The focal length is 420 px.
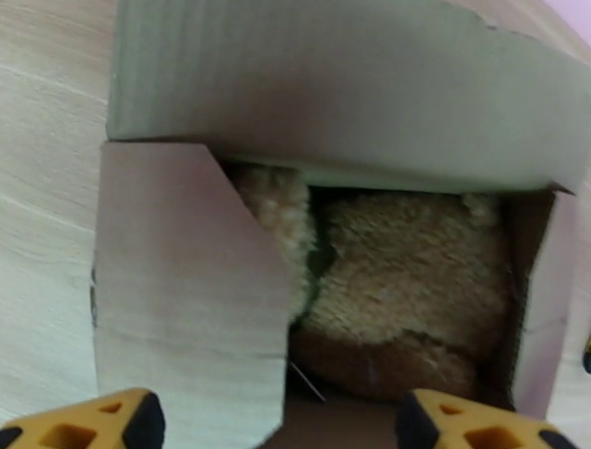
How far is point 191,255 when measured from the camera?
0.415ft

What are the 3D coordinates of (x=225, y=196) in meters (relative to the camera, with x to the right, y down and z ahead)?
(-0.022, -0.009, 0.128)

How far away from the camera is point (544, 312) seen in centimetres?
16.6

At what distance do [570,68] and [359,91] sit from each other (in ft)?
0.364

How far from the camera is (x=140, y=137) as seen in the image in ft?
0.406

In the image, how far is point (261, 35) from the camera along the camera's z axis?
0.117 m

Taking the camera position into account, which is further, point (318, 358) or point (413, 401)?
point (318, 358)

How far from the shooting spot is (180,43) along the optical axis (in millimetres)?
112

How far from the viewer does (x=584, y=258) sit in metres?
0.413

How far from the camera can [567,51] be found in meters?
0.398

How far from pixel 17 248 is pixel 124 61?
0.225 metres

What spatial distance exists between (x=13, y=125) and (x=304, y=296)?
24.8cm

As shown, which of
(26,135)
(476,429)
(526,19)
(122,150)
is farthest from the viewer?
(526,19)

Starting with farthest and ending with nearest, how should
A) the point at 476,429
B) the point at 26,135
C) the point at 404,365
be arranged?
1. the point at 26,135
2. the point at 404,365
3. the point at 476,429

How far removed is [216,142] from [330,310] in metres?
0.117

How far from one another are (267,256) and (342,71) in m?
0.065

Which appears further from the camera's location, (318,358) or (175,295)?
(318,358)

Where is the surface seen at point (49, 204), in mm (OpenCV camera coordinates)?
(-180, -13, 263)

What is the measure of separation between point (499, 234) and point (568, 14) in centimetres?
40.3

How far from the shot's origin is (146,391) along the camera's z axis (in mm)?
85

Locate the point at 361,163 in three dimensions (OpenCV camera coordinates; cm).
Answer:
(2.4, -2.2, 15.1)

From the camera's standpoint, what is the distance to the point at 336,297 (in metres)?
0.212
